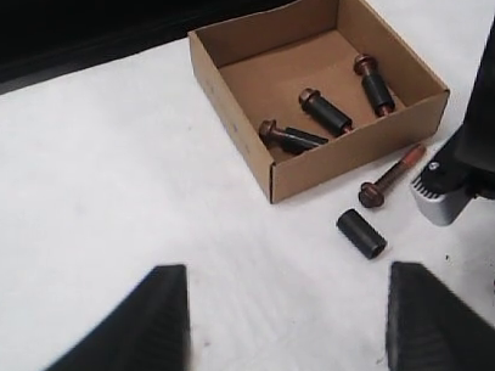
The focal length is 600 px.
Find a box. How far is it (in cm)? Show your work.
Pixel: (353, 151)
Edges: (221, 123), (406, 44)
Size in the image = √((406 - 221)² + (123 - 44)²) = 201 px
Physical size ≈ 15.8 cm
Depth = focal length × physical size / size in the image = 600 × 15.8 / 201 = 47.2 cm
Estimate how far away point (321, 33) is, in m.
0.55
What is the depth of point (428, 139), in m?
0.48
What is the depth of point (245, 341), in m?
0.37
